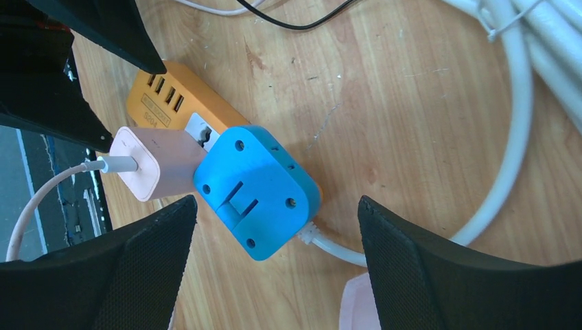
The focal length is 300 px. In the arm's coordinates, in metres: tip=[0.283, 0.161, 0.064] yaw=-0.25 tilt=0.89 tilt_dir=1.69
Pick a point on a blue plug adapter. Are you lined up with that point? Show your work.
Blue plug adapter: at (259, 192)
Spot straight below the gripper: (276, 202)
Offset right in the image ≈ -0.009 m
Offset up in the image ≈ 0.005 m
Image right, in the arm's axes = (cos(yaw), sin(yaw)) = (cos(-0.25), sin(-0.25)) = (0.969, -0.247)
Image up, in the arm's axes = (-sin(yaw), cos(yaw)) = (0.247, 0.969)
Move = offset right · image right + offset up · image up = -0.009 · (0.969, -0.247) + 0.005 · (0.247, 0.969) = (-0.007, 0.007) m
Goal = tip + move = (0.283, 0.161) + (-0.007, 0.007) = (0.276, 0.168) m
Length of the move = √((-0.007)² + 0.007²) = 0.010 m
Lined up (within 0.02 m)? 0.010 < 0.02, so yes
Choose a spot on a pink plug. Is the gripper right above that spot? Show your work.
Pink plug: at (168, 155)
Spot straight below the gripper: (276, 202)
Offset right in the image ≈ -0.060 m
Offset up in the image ≈ 0.024 m
Image right, in the arm's axes = (cos(yaw), sin(yaw)) = (cos(-0.25), sin(-0.25)) = (0.969, -0.247)
Image up, in the arm's axes = (-sin(yaw), cos(yaw)) = (0.247, 0.969)
Move = offset right · image right + offset up · image up = -0.060 · (0.969, -0.247) + 0.024 · (0.247, 0.969) = (-0.052, 0.038) m
Goal = tip + move = (0.283, 0.161) + (-0.052, 0.038) = (0.231, 0.199) m
Length of the move = √((-0.052)² + 0.038²) = 0.064 m
Lined up (within 0.02 m)? 0.064 ≥ 0.02, so no
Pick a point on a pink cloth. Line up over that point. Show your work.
Pink cloth: at (358, 313)
Spot straight below the gripper: (276, 202)
Offset right in the image ≈ 0.034 m
Offset up in the image ≈ -0.075 m
Image right, in the arm's axes = (cos(yaw), sin(yaw)) = (cos(-0.25), sin(-0.25)) = (0.969, -0.247)
Image up, in the arm's axes = (-sin(yaw), cos(yaw)) = (0.247, 0.969)
Move = offset right · image right + offset up · image up = 0.034 · (0.969, -0.247) + (-0.075) · (0.247, 0.969) = (0.014, -0.081) m
Goal = tip + move = (0.283, 0.161) + (0.014, -0.081) = (0.297, 0.080) m
Length of the move = √(0.014² + (-0.081)²) = 0.082 m
Lined up already (within 0.02 m)? 0.082 ≥ 0.02, so no
